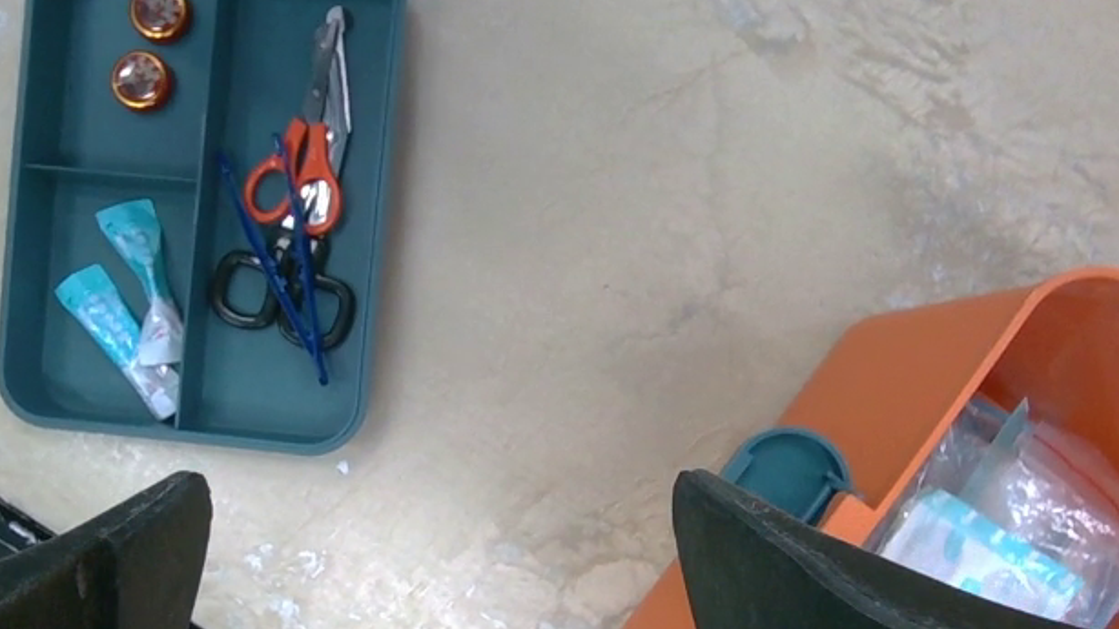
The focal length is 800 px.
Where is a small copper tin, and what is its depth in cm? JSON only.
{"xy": [157, 8], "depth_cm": 33.9}
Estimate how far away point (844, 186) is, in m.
0.34
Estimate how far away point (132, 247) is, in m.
0.34
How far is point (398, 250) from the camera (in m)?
0.35
